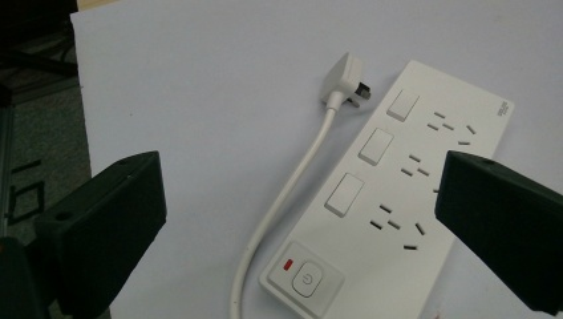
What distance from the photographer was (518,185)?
70 mm

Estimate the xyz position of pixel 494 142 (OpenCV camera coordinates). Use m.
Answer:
(0.151, -0.012, 0.202)

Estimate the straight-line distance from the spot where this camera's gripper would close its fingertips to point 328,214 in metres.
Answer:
0.08

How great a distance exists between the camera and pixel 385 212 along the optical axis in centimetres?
18.5

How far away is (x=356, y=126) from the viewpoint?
0.800 ft

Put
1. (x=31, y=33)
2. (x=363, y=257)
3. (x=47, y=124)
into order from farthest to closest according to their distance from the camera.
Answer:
(x=31, y=33), (x=47, y=124), (x=363, y=257)

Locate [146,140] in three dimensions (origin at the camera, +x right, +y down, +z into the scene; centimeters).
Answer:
(-11.7, -1.7, 25.0)

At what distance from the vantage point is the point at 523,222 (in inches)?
2.70

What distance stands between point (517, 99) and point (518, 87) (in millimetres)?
14

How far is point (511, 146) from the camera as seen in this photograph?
0.740ft

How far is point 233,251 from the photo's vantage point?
0.20 m

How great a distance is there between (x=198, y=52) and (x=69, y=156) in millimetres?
912

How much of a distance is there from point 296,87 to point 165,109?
4.82 inches

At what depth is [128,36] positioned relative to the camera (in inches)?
12.15

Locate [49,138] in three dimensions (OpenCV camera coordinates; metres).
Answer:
(-0.799, -0.072, 0.986)

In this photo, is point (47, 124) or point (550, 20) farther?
point (47, 124)

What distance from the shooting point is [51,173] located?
928 millimetres

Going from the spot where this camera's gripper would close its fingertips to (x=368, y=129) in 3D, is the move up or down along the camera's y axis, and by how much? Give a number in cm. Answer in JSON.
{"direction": "up", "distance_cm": 3.0}

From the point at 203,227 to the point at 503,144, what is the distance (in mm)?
243

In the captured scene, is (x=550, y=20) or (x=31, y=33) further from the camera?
(x=31, y=33)

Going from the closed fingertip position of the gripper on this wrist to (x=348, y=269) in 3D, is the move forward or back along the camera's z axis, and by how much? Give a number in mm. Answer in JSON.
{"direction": "forward", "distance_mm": 58}

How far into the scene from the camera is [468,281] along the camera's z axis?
0.19m

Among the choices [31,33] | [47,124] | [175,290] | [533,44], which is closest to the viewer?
[175,290]

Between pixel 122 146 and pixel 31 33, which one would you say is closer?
pixel 122 146

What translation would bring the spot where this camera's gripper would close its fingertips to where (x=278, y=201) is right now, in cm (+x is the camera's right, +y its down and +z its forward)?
(-1.2, 2.1, 8.5)

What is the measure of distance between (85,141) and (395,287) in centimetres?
110.1

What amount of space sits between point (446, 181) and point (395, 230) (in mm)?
97
